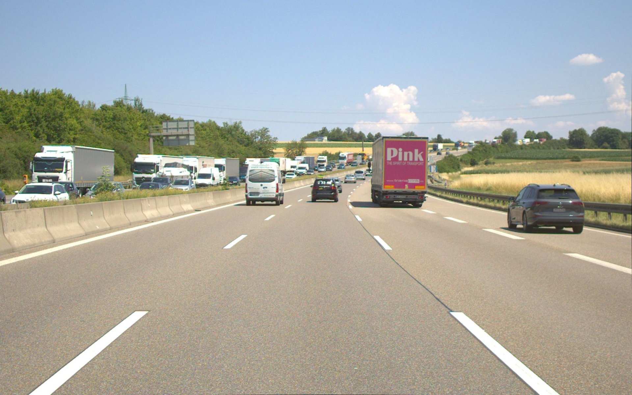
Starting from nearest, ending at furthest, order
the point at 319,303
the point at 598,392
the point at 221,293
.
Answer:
the point at 598,392, the point at 319,303, the point at 221,293

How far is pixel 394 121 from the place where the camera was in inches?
2441

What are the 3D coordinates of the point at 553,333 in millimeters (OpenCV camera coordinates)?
(2410, 1403, 11358)

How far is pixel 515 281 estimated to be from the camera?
1715cm

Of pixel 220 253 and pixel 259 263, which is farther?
pixel 220 253

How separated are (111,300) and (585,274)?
27.4ft

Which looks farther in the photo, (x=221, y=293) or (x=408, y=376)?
(x=221, y=293)

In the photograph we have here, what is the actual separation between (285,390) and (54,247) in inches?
656

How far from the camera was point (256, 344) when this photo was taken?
10399 millimetres

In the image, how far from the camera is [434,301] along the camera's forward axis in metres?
14.1

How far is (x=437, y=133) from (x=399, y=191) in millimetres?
3844

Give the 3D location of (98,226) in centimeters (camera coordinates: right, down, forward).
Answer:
(-579, 89, 3031)

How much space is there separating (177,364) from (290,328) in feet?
8.21

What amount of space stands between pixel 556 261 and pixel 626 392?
43.2 feet

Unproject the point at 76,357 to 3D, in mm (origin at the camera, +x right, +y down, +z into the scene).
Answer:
(-2004, 1378, 9539)

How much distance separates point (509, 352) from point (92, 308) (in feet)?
17.4

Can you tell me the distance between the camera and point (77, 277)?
1693cm

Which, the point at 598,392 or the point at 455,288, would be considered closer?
the point at 598,392

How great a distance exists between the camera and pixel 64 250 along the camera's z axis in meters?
23.4

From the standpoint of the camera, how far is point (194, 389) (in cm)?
816

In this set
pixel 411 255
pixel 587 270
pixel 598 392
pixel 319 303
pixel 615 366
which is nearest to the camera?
pixel 598 392

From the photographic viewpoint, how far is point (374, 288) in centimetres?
1574

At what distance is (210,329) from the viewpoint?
1132 cm
